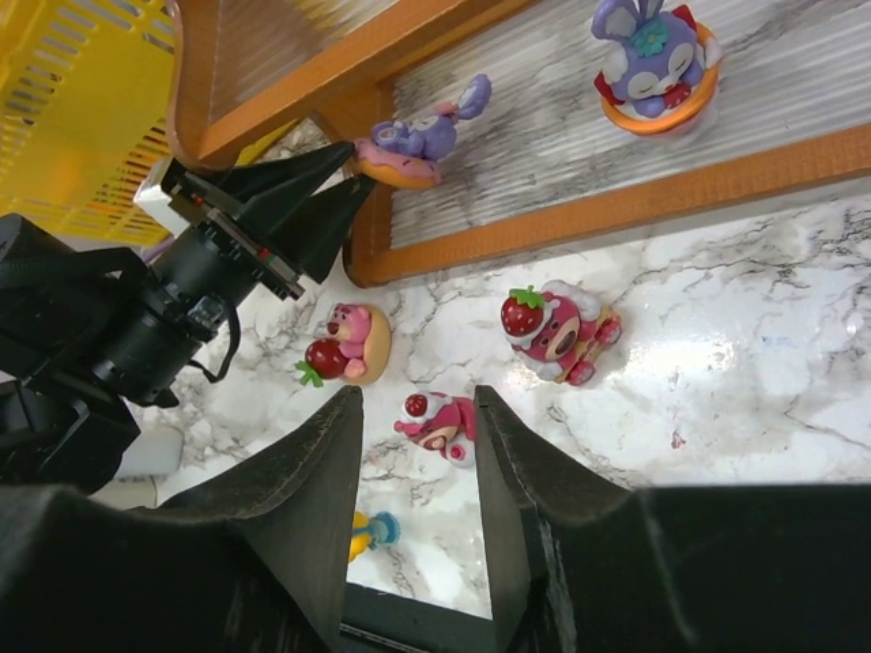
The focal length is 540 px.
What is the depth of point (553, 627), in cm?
6.1
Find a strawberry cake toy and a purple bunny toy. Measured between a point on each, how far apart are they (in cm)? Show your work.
Strawberry cake toy: pixel (558, 327), depth ~ 27.1 cm
Purple bunny toy: pixel (655, 71), depth ~ 21.9 cm
Offset in the image plane ~ 10.9 cm
Depth offset = 27.1 - 21.9 = 5.2 cm
Distance = sqrt(offset in the image plane**2 + depth offset**2) = sqrt(10.9**2 + 5.2**2) = 12.1 cm
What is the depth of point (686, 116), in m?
0.232
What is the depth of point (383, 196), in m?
0.421
